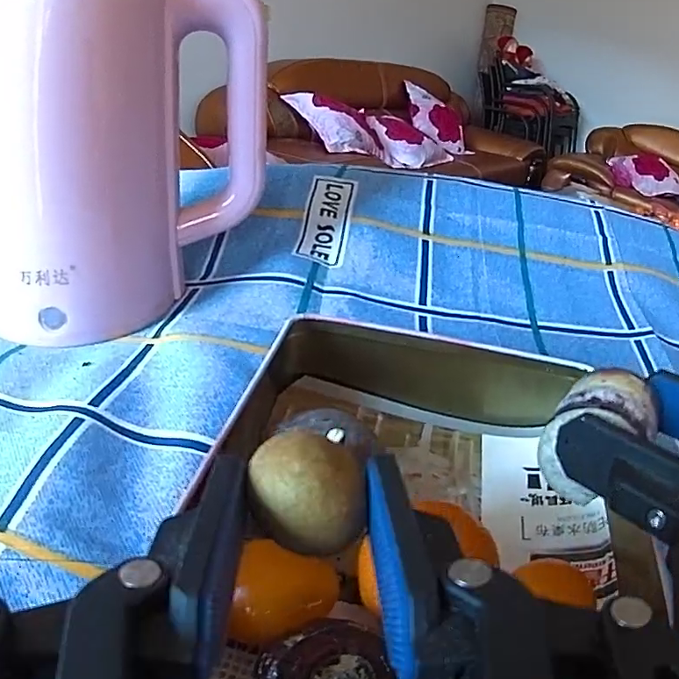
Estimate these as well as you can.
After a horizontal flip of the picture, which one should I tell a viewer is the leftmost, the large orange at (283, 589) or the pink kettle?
the large orange
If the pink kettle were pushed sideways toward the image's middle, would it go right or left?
right
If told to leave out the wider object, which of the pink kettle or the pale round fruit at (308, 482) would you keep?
the pale round fruit
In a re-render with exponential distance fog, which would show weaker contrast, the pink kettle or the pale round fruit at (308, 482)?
the pink kettle
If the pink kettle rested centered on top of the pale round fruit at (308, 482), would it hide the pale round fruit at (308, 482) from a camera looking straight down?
yes
